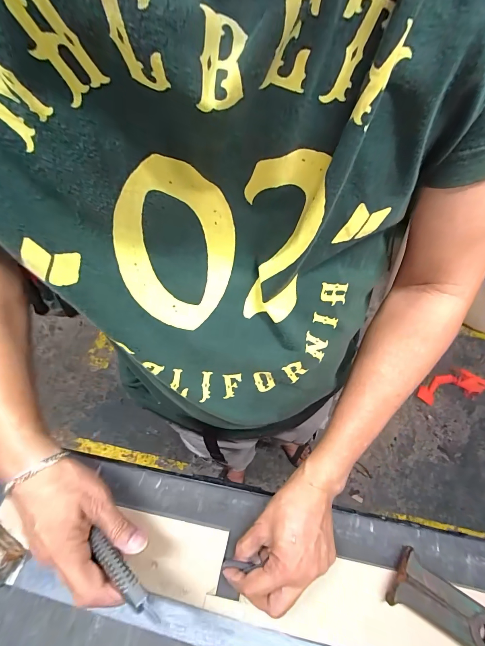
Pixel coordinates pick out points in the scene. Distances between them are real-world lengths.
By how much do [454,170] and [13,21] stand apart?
0.780 ft

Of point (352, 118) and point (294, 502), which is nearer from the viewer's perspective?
point (352, 118)

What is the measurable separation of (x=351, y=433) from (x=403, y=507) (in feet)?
3.495

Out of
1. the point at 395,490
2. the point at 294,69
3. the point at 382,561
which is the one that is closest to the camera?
the point at 294,69

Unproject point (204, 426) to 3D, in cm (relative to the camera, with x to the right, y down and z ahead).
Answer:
(-5.3, 16.1, 41.8)

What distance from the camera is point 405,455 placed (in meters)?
1.100

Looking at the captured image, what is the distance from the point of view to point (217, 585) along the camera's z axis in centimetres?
27.4

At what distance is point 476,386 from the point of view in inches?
51.49

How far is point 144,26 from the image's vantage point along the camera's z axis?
0.415 feet

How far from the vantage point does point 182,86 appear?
13.6 cm

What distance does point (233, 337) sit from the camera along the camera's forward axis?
0.785ft

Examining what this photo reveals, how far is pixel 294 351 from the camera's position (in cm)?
23.7

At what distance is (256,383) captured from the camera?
0.841ft

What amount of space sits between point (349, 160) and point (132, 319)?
16.9 centimetres

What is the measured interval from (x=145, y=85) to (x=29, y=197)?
0.304ft

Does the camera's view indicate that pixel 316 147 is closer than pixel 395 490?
Yes

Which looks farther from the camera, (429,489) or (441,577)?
(429,489)

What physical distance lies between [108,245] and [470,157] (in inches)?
9.51

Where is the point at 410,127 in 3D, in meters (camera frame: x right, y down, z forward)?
(0.089, -0.098, 0.162)

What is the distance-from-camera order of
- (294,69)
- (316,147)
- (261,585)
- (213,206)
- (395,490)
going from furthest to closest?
1. (395,490)
2. (261,585)
3. (213,206)
4. (316,147)
5. (294,69)

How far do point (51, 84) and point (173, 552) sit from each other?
39.3 cm

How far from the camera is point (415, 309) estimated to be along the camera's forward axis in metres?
0.273

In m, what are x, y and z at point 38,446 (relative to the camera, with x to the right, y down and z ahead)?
(-0.176, 0.113, 0.256)
